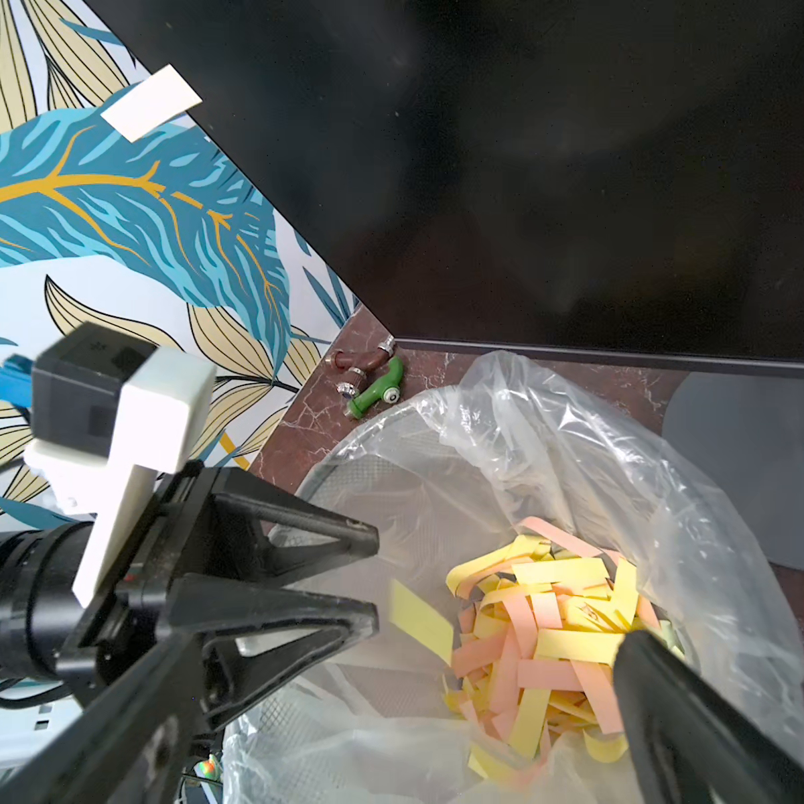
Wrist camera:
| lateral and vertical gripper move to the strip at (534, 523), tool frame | Right 3.7 in, then down 5.6 in. |
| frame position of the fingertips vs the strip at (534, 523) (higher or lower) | Lower. |
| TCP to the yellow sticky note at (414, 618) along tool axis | 7.1 in. |
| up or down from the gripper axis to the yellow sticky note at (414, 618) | Down. |
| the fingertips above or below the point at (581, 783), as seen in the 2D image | Above. |
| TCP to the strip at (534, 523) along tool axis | 7.9 in. |
